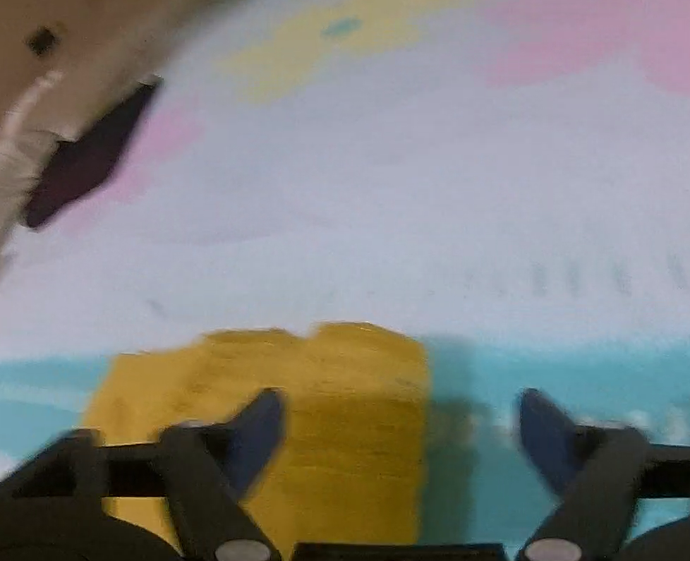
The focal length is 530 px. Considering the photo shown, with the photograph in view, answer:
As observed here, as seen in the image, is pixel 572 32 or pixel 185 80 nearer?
pixel 572 32

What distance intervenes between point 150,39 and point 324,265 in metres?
0.84

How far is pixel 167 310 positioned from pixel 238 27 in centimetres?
56.2

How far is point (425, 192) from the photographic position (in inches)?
12.44

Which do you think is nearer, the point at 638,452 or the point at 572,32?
the point at 638,452

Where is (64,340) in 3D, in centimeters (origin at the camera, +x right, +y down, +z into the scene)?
(-24.7, 5.1, 41.5)

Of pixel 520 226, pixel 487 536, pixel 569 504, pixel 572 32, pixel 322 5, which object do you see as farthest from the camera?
pixel 322 5

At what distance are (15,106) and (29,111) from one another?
0.13 metres

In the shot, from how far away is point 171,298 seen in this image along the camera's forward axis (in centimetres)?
37.5

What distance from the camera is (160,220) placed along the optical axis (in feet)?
1.51

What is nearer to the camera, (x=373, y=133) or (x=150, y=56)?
(x=373, y=133)

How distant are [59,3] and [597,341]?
4.455 feet

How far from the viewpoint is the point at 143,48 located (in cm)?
90.2

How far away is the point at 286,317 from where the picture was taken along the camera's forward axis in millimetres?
306

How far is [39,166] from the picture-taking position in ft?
2.43

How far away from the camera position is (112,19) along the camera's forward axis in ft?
3.26

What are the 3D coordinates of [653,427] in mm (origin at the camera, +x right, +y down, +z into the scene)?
(115, 56, 170)

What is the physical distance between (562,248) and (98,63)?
35.94 inches

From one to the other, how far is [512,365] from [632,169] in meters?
0.13

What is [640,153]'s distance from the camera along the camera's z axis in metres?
0.25

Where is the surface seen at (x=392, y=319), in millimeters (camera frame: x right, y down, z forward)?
(24, 19, 265)

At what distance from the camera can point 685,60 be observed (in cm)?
28.2

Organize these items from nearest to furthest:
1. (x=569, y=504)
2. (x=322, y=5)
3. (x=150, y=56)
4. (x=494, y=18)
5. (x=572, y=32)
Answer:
(x=569, y=504) → (x=572, y=32) → (x=494, y=18) → (x=322, y=5) → (x=150, y=56)
